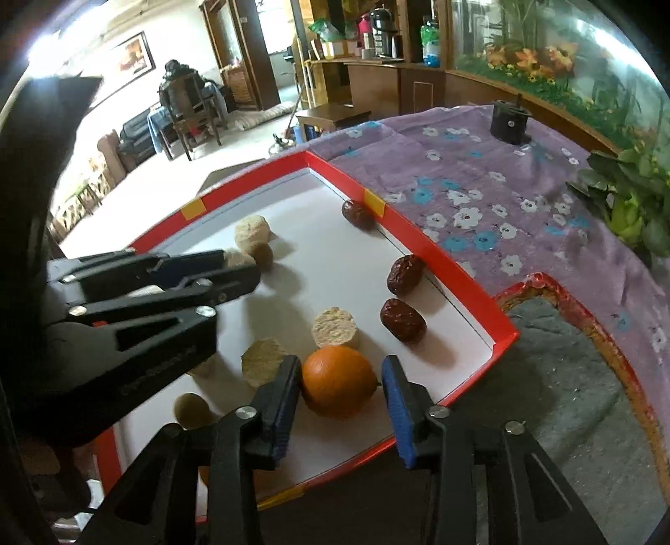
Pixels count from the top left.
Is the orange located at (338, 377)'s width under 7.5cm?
yep
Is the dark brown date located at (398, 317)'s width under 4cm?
yep
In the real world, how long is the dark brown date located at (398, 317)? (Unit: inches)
I'd put the dark brown date located at (398, 317) at 1.1in.
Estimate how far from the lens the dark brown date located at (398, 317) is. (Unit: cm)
Its depth is about 13.4cm.
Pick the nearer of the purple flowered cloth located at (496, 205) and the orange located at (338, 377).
The orange is closer to the camera.
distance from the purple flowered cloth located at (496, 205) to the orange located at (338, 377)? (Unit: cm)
Close to 22.0cm.
